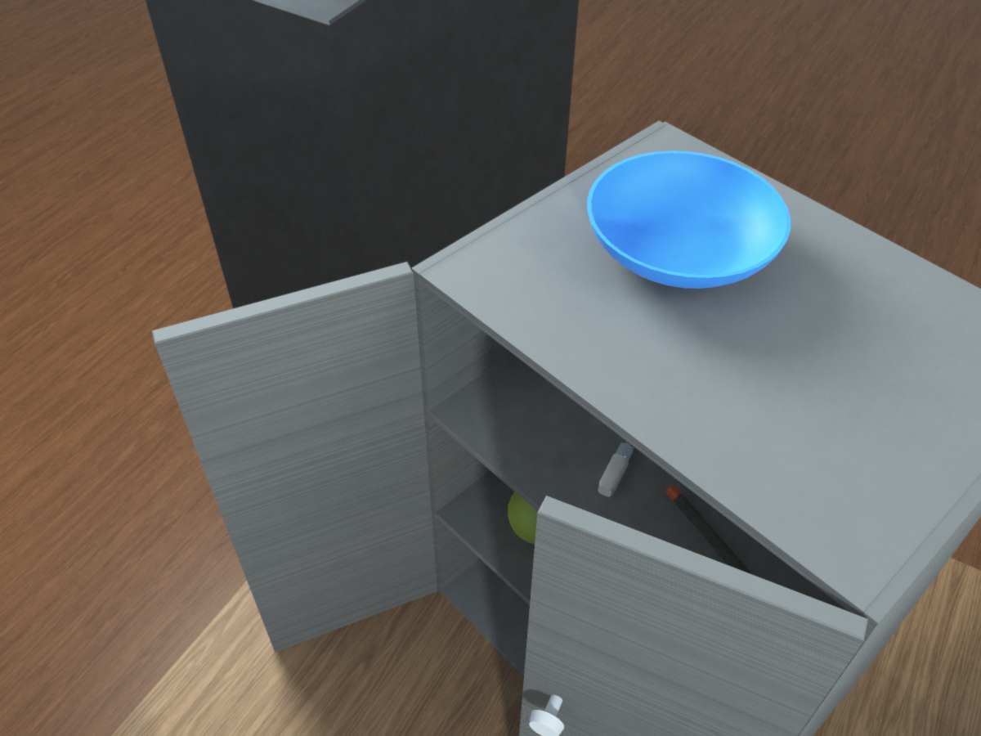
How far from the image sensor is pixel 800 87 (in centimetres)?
341.7

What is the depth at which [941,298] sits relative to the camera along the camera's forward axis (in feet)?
2.213

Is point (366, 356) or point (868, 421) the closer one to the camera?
point (868, 421)

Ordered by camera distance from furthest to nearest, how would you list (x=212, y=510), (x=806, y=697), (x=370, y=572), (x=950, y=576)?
(x=212, y=510), (x=950, y=576), (x=370, y=572), (x=806, y=697)

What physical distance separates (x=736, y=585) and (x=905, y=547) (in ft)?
0.349

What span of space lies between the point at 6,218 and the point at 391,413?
257.2cm

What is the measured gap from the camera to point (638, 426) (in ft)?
1.942

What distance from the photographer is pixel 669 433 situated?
0.589 meters

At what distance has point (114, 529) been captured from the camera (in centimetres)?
211.3

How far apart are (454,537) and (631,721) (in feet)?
1.140

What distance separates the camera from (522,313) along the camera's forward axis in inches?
26.03

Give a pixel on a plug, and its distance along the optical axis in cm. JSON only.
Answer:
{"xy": [615, 469], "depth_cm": 75.2}

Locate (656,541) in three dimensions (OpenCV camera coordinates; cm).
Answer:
(9.8, 10.2, 53.4)

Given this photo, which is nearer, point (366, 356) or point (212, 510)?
point (366, 356)

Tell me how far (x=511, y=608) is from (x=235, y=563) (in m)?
1.193

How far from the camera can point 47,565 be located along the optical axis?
205.0cm

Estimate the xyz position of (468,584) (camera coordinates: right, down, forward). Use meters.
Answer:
(-0.025, 0.252, 1.060)

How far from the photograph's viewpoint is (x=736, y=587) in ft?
1.689
